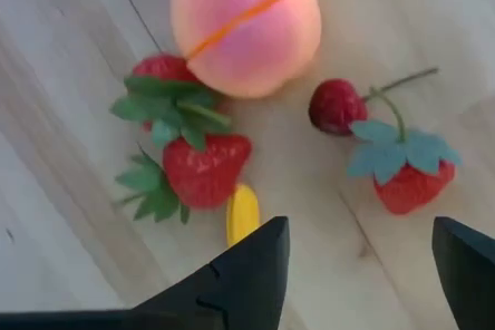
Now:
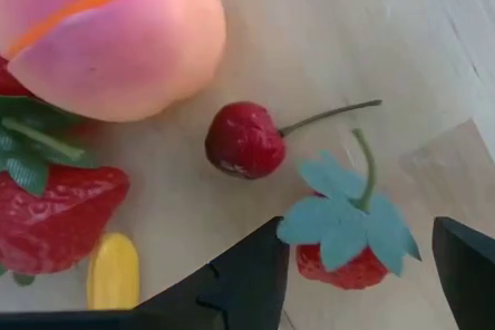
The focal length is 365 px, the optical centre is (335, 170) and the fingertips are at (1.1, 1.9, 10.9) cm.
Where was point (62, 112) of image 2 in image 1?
[216, 93]
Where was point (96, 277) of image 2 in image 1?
[233, 215]
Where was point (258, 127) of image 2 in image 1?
[347, 96]
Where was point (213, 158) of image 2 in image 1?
[314, 122]
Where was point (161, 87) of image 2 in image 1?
[283, 69]
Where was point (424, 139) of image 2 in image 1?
[475, 99]
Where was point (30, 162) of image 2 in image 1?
[193, 131]
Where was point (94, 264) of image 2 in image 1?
[231, 206]
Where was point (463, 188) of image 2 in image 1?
out of view
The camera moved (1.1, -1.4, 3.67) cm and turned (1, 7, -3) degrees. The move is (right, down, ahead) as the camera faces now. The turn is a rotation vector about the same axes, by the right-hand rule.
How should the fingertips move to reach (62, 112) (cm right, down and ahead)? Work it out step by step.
Same point in image 1: (216, 93)
Lens distortion: small
Without the rotation = (216, 93) rotated by (-1, -7, 3) degrees = (169, 88)
Disparity in x = 169 - 62 = 107 px
Pixels from centre = 169 - 335 = -166 px
Depth = (focal length · move right - pixels from centre · move ahead) / disparity = (365 · 1.1 - (-166) · 3.67) / 107 = (401.5 - (-609.22)) / 107 = 1010.72 / 107 = 9.4 cm
Right of the camera = (x - centre x) · depth / focal length = (62 - 335) · 9.4 / 365 = -7.0 cm
Down from the camera = (y - centre y) · depth / focal length = (112 - 170) · 9.4 / 365 = -1.5 cm
Offset = (right, down, depth) - fingertips = (-7.0, -1.5, 9.4) - (1.1, 1.9, 10.9) = (-8.1, -3.4, -1.5) cm
Between the fingers? no
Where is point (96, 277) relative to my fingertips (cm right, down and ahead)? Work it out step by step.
Same point in image 1: (233, 215)
Lens distortion: small
Without the rotation = (233, 215) rotated by (-1, -7, 3) degrees = (180, 217)
Disparity in x = 180 - 96 = 84 px
Pixels from centre = 180 - 335 = -155 px
Depth = (focal length · move right - pixels from centre · move ahead) / disparity = (365 · 1.1 - (-155) · 3.67) / 84 = (401.5 - (-568.85)) / 84 = 970.35 / 84 = 11.6 cm
Right of the camera = (x - centre x) · depth / focal length = (96 - 335) · 11.6 / 365 = -7.6 cm
Down from the camera = (y - centre y) · depth / focal length = (277 - 170) · 11.6 / 365 = 3.4 cm
Offset = (right, down, depth) - fingertips = (-7.6, 3.4, 11.6) - (1.1, 1.9, 10.9) = (-8.7, 1.5, 0.7) cm
Between the fingers? no
